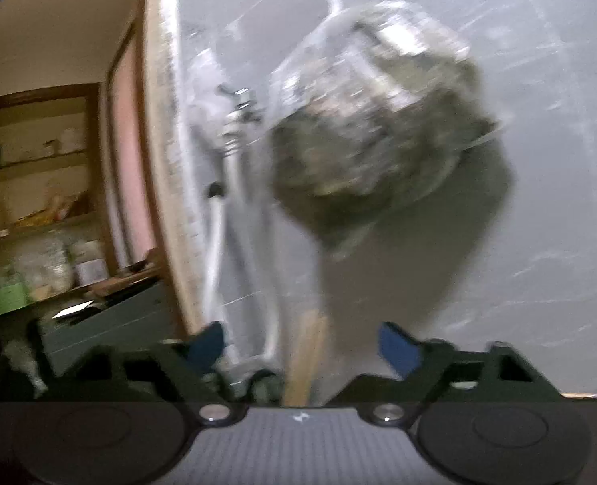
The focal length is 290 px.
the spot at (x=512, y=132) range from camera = 0.260 m.
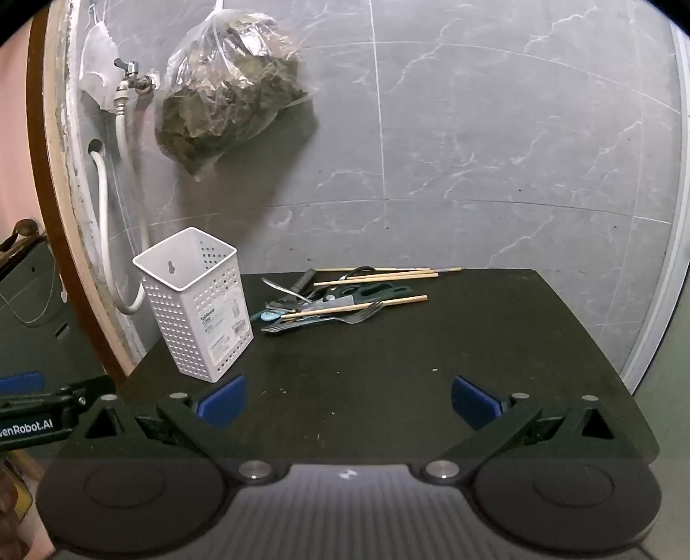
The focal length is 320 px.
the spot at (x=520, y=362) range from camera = 0.372 m.
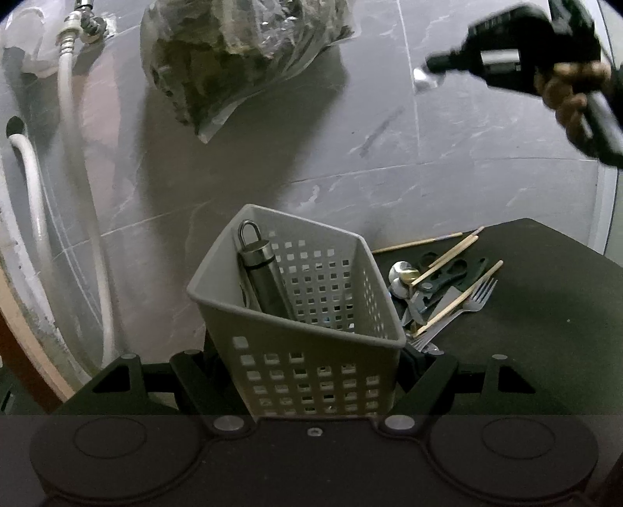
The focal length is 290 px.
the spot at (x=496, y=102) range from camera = 0.415 m.
